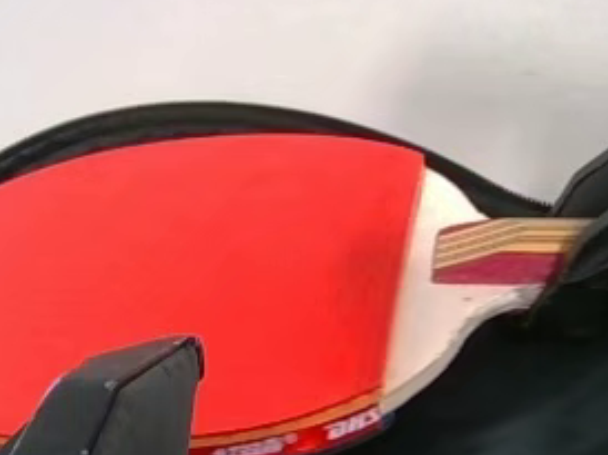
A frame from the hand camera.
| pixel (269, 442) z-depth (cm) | 18 |
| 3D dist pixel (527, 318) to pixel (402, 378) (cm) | 4 |
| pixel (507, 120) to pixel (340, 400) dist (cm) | 16 |
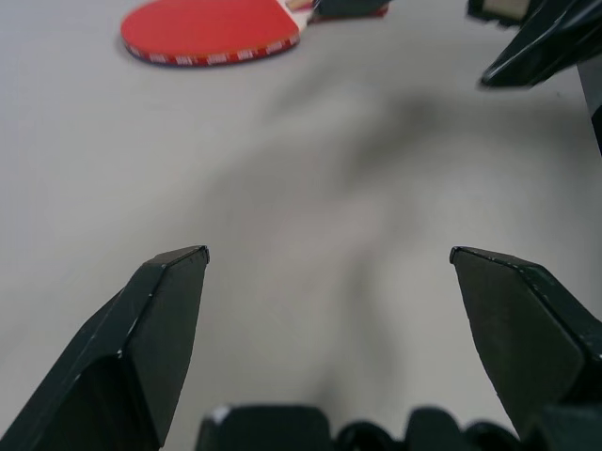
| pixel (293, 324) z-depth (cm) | 15 |
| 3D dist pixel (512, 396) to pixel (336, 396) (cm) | 7 |
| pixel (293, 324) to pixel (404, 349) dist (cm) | 5 |
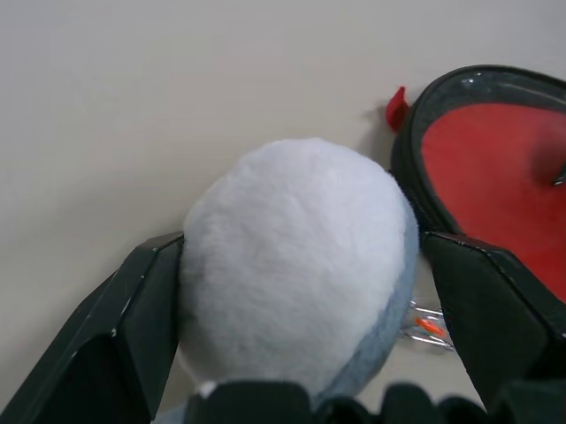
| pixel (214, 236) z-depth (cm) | 8 |
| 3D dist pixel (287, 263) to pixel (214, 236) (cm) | 2 |
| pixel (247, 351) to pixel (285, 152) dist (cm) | 5 |
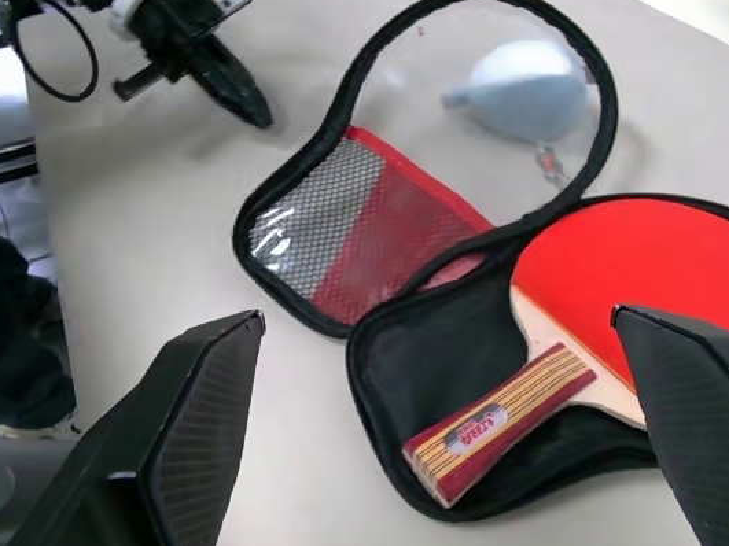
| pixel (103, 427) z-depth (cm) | 7 |
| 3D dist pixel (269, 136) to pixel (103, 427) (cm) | 37 |
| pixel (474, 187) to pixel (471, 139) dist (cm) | 5 |
